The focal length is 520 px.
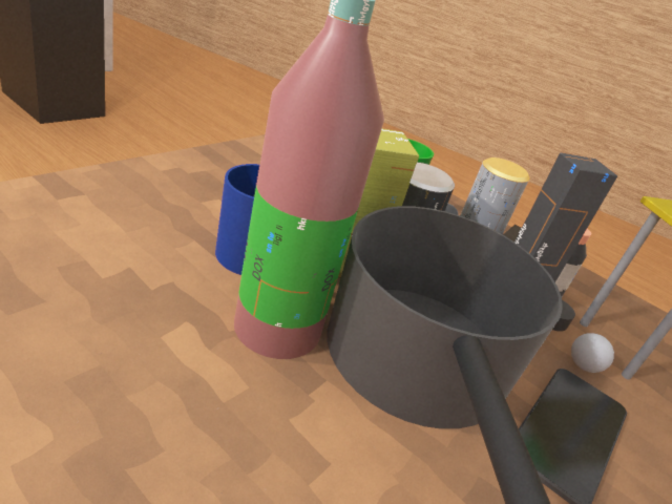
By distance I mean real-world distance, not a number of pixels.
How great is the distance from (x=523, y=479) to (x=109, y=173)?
0.619 m

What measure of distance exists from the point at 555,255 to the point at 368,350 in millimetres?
274

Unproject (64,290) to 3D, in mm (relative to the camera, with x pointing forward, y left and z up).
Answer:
(496, 260, -37)

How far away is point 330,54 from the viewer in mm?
357

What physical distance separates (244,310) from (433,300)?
0.243 m

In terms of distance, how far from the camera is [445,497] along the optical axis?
0.409m

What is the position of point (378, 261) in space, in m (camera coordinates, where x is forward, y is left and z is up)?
(0.579, -0.047, -0.011)

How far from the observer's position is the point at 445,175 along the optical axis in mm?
661

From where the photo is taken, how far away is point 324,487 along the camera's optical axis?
1.284 feet

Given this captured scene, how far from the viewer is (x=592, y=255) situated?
2.444 meters

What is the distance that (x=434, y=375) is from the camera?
426 mm

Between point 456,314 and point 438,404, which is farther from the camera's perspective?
point 456,314

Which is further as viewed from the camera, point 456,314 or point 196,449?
point 456,314

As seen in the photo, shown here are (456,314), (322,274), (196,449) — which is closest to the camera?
(196,449)

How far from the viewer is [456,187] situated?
2.734 metres

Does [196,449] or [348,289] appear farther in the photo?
[348,289]

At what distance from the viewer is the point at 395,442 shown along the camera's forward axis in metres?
0.440

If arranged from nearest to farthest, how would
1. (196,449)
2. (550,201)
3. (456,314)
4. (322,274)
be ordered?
(196,449)
(322,274)
(550,201)
(456,314)

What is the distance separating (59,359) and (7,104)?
2.385 meters

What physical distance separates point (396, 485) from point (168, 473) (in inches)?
6.81

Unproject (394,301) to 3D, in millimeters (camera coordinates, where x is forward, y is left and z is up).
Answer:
(411, -46, -40)

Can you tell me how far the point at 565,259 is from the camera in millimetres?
594

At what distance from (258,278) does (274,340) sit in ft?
0.214
